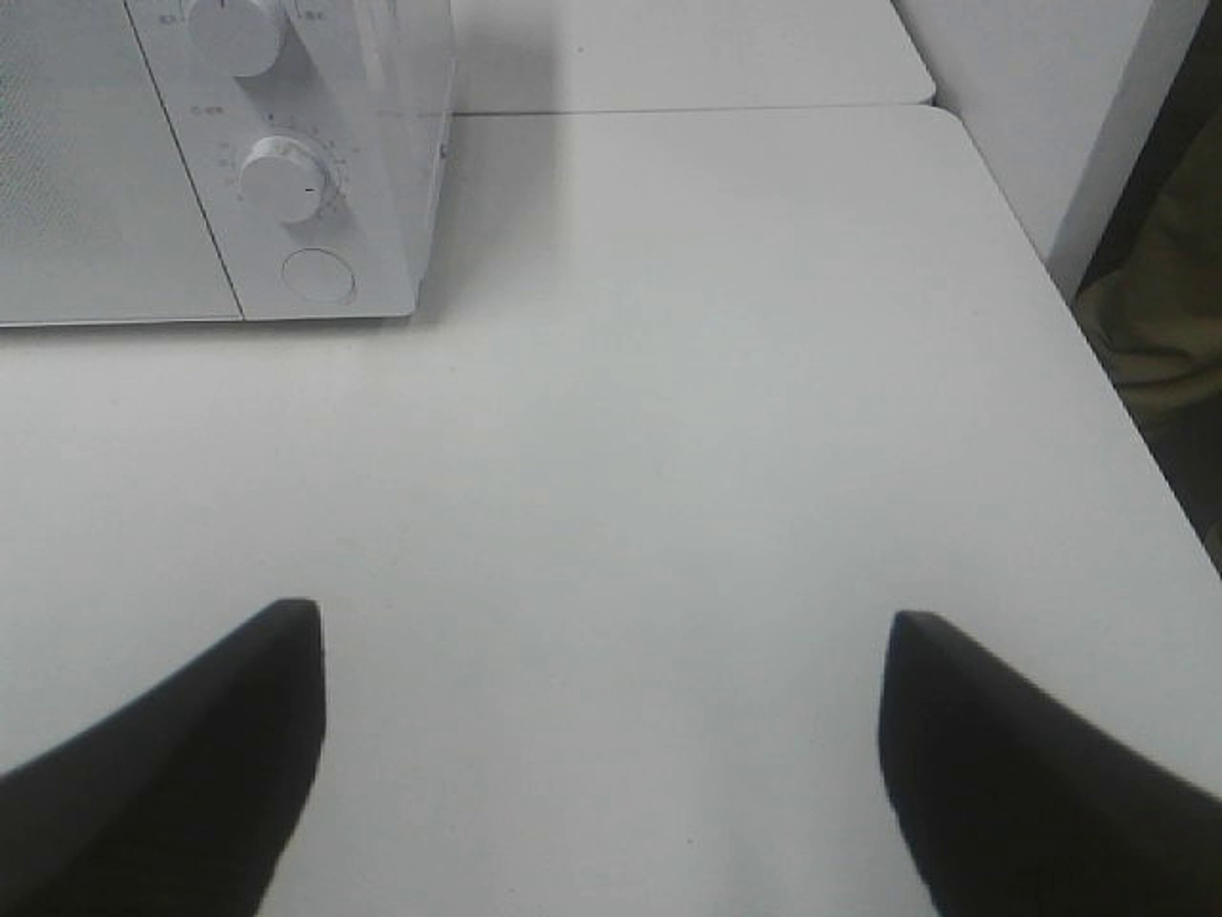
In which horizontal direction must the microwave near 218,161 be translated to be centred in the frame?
Right.

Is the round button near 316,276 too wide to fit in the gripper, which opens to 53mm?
No.

